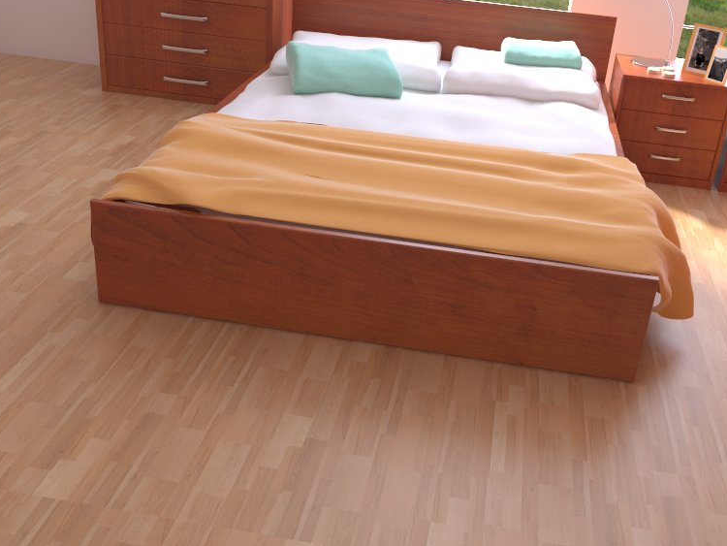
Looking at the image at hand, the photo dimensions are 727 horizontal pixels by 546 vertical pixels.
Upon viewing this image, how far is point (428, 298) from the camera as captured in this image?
2155mm

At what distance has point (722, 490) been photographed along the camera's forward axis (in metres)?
1.81

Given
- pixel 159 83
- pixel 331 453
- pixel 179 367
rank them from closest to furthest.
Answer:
pixel 331 453, pixel 179 367, pixel 159 83

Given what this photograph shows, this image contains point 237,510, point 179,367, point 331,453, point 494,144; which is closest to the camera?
point 237,510

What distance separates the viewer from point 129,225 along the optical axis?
2.22 m

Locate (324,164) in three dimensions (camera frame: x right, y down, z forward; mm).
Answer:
(-111, -310, 2455)

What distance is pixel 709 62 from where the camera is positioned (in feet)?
10.9

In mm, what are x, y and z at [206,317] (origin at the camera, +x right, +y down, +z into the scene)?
(-414, 118, 2306)

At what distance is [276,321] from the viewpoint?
227 cm

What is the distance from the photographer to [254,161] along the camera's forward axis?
248cm

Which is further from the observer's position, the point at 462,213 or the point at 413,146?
the point at 413,146

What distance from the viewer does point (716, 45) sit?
324 centimetres

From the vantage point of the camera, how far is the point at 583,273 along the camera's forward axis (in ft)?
6.71

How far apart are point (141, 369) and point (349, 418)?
52cm

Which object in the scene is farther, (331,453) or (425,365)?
(425,365)

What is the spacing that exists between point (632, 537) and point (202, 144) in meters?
1.60

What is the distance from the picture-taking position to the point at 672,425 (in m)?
2.01

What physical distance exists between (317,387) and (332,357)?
0.45 ft

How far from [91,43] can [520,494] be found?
3.52 meters

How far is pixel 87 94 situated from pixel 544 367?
271cm

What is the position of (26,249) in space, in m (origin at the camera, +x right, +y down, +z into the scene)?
(-1.00, -0.07, 2.60)

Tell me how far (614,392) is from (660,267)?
331 mm
